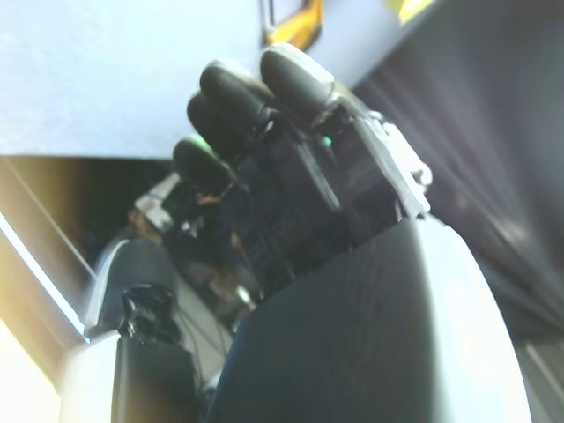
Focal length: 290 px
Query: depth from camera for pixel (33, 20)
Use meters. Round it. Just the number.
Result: 0.16
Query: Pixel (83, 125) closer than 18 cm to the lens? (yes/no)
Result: No
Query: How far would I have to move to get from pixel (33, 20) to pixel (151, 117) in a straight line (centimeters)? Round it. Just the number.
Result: 12
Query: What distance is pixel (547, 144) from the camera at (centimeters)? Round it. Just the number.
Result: 56
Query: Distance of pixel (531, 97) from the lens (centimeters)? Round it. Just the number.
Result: 55
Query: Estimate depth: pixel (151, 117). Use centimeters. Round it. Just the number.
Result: 28
